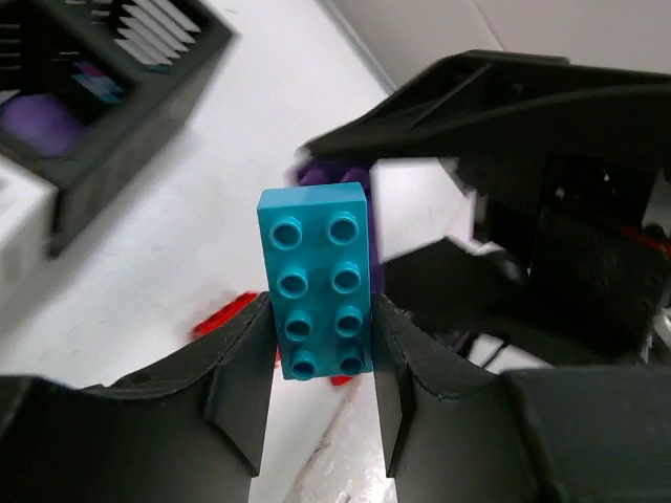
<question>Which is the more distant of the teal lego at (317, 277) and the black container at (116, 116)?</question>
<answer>The black container is the more distant one.</answer>
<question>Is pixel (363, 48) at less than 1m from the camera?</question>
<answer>yes</answer>
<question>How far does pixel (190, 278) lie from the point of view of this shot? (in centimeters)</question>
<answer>That's 37.2cm.</answer>
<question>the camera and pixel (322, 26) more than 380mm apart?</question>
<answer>yes</answer>
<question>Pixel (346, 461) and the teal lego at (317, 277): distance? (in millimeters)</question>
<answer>About 339mm.</answer>
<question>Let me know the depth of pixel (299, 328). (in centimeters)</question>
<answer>It's about 13.7cm away.</answer>
